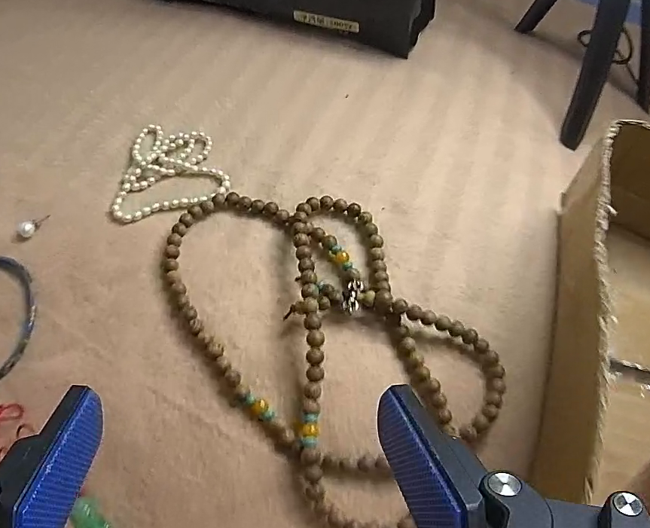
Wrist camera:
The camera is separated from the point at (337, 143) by 23.8 cm.
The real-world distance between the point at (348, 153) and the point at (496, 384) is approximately 13.4 cm.
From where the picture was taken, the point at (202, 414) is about 16.5 cm away.
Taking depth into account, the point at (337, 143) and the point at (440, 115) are 6.7 cm apart.
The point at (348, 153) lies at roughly 23.5 cm from the camera.
